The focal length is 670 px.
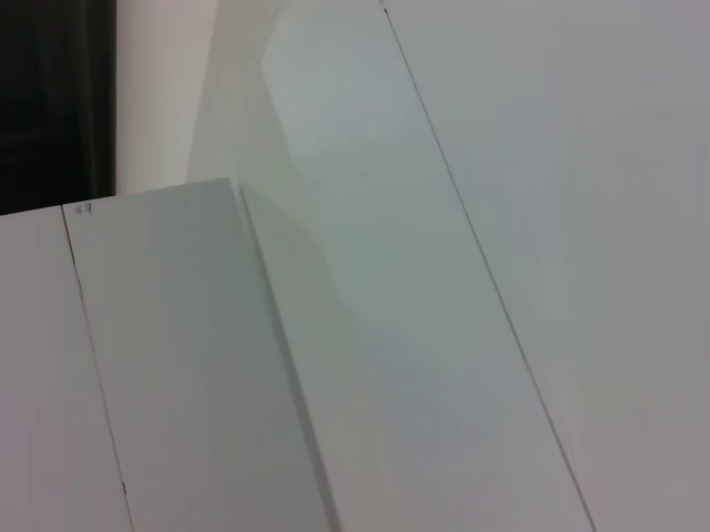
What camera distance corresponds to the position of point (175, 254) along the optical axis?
57.17 inches

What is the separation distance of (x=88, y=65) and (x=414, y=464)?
2.24 m

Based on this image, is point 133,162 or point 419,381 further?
point 133,162

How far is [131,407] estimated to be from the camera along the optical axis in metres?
1.35

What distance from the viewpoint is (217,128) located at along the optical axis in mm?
1491

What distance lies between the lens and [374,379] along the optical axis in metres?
0.96

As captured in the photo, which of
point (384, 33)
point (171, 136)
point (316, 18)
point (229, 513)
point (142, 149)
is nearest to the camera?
point (384, 33)

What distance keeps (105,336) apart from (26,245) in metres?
0.27

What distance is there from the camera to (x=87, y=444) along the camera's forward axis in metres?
1.32

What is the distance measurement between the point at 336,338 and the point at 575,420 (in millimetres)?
541

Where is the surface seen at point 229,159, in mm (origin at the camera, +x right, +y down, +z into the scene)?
(-292, -241, 1473)

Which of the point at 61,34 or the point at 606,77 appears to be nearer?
the point at 606,77

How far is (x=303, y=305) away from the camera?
1.22 metres

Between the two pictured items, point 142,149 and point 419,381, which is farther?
point 142,149

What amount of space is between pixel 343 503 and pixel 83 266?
28.63 inches

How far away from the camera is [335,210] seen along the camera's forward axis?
3.145ft

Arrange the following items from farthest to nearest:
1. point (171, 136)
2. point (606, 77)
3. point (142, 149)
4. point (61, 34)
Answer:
1. point (61, 34)
2. point (142, 149)
3. point (171, 136)
4. point (606, 77)

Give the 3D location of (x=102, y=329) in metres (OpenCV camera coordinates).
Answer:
(-0.534, 0.125, 1.390)

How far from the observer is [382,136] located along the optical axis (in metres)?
0.80

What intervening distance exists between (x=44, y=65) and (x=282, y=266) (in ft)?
8.55

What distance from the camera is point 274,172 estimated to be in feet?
3.97

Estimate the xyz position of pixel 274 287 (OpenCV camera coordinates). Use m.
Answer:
(-0.184, 0.039, 1.396)

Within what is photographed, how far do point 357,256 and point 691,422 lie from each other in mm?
513
